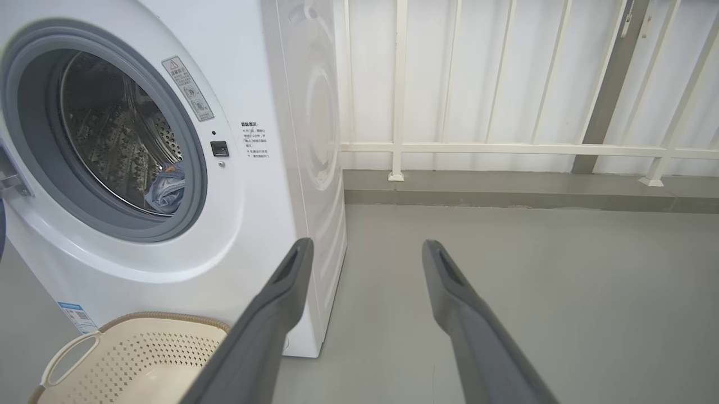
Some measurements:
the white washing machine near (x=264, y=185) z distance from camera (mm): 368
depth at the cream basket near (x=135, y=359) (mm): 523
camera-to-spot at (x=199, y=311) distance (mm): 502
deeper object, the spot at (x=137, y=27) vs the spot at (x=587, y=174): spot at (x=587, y=174)
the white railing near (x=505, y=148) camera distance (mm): 1118
